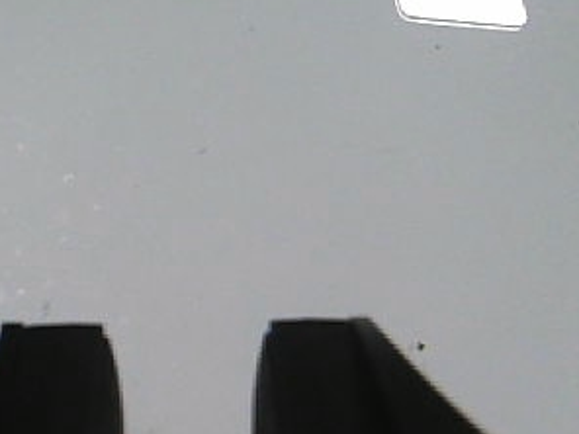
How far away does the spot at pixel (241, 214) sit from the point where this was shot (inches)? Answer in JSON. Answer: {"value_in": 16.4}
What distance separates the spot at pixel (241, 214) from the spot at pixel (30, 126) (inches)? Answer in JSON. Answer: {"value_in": 4.0}
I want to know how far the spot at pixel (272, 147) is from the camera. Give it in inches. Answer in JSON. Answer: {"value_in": 17.3}
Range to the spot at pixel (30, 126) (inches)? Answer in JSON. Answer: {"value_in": 16.3}
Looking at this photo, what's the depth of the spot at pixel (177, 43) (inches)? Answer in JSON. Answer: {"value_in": 18.2}
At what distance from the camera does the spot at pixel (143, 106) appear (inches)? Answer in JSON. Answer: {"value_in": 17.2}
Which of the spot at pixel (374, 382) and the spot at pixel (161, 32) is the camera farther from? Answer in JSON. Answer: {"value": "spot at pixel (161, 32)"}
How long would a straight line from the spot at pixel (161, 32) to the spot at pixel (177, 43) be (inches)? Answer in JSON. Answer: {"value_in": 0.4}
